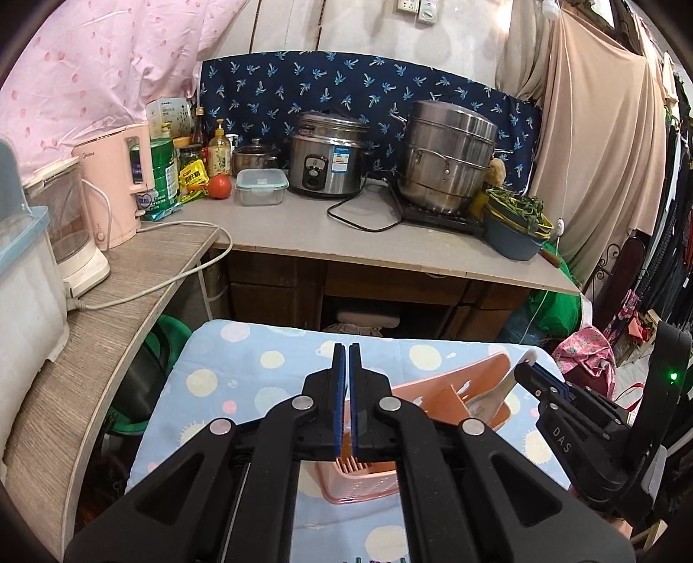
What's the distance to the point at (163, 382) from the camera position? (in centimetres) 48.0 centimetres.
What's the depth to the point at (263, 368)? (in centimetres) 34.4 centimetres.
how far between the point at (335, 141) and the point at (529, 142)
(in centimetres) 83.3 centimetres.
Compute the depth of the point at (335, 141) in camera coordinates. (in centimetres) 68.6 centimetres.
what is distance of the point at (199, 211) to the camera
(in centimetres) 63.3 centimetres.
